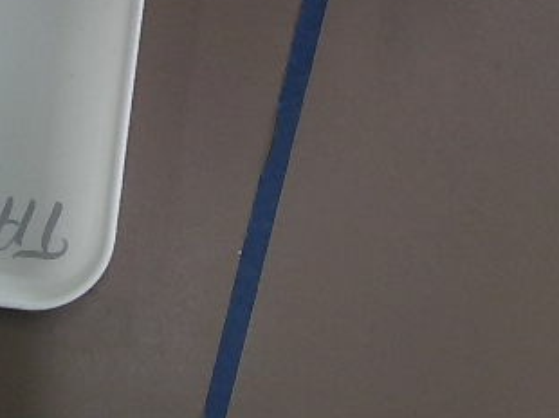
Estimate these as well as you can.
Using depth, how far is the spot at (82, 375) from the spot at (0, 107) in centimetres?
12.1 centimeters

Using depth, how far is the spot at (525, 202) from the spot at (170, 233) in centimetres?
15.0 centimeters

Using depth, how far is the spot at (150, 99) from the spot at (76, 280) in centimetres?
8.1 centimeters

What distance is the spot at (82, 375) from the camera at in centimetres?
35.9 centimeters

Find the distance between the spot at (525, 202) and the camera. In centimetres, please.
36.5 centimeters

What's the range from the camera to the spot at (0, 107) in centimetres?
32.5 centimeters

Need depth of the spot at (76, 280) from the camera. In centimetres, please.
34.5 centimeters

